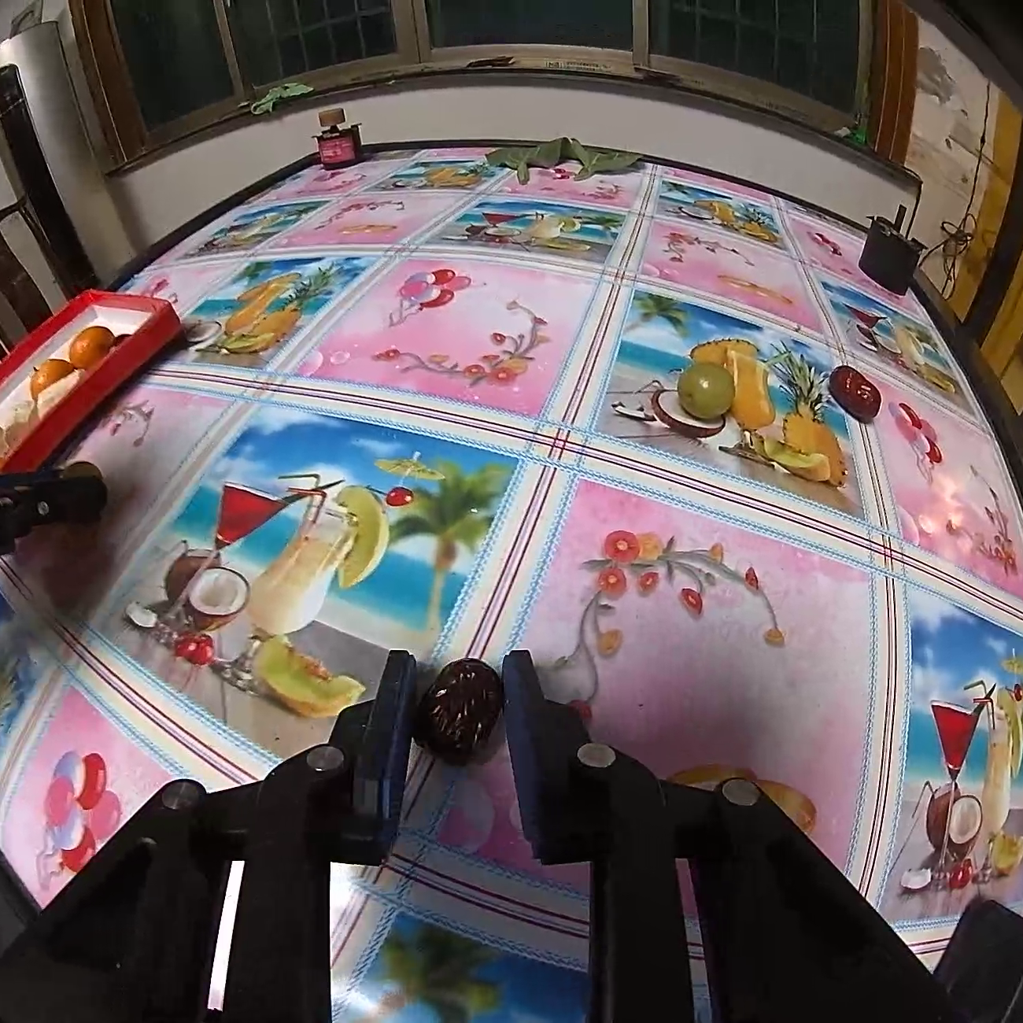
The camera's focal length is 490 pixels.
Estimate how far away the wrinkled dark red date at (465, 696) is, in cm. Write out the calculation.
Actual size: about 2.7 cm
Edge pixels: (436, 756), (484, 661)
Size in the image = sqrt((484 - 436)^2 + (756 - 661)^2) = 106 px
Depth = focal length * actual size / size in the image = 490 * 2.7 / 106 = 12.5 cm
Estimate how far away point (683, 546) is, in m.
0.15
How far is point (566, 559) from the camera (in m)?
0.15
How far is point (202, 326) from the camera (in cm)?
27.1
